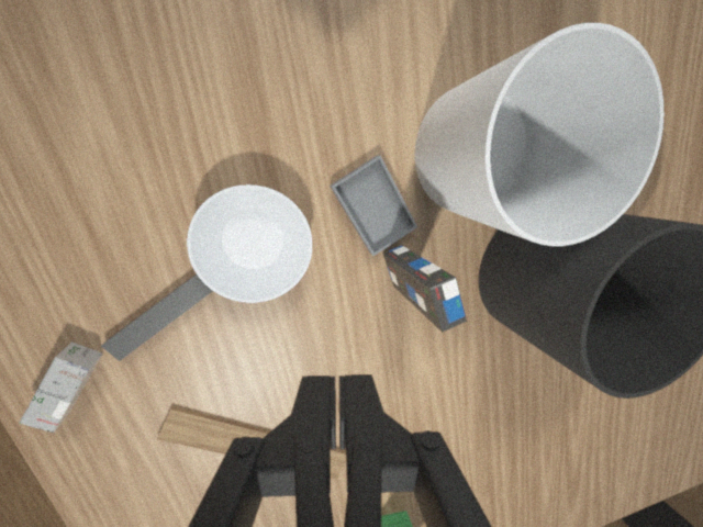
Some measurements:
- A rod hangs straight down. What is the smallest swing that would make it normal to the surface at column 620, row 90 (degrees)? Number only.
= 87
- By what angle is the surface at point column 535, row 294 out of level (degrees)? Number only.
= 90
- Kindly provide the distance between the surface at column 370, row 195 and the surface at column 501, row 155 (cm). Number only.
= 12
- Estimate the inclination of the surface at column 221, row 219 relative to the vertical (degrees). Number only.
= 43
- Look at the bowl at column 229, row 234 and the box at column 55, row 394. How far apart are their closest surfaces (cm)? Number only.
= 10
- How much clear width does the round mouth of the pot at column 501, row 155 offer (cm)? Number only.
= 11
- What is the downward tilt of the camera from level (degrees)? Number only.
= 69
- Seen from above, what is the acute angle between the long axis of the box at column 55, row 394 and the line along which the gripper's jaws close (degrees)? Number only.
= 56
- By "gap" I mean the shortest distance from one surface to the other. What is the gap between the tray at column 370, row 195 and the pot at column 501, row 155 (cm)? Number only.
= 2
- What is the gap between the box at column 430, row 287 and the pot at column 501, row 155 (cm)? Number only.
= 4
